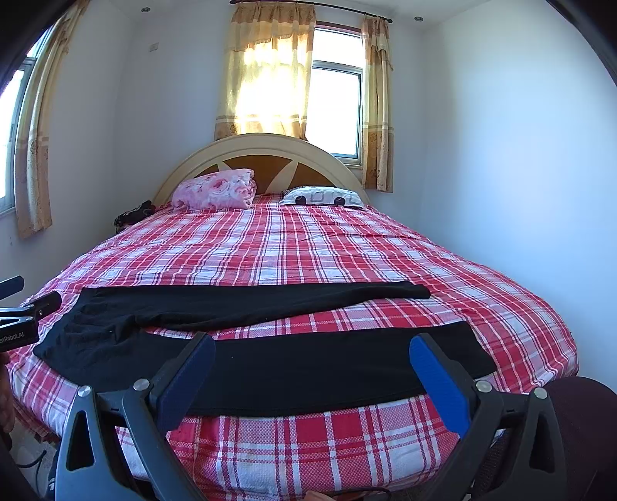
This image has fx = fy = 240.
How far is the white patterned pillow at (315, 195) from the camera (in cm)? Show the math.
Physical size ≈ 53.1 cm
Opposite edges: (284, 194), (359, 198)
Size in pixels = √((359 − 284)² + (198 − 194)²) = 75 px
Depth = focal length × physical size ÷ size in pixels = 240 × 53.1 ÷ 75 = 169.9 cm
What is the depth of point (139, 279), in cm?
50.7
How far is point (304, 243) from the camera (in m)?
0.838
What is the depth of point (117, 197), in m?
1.600
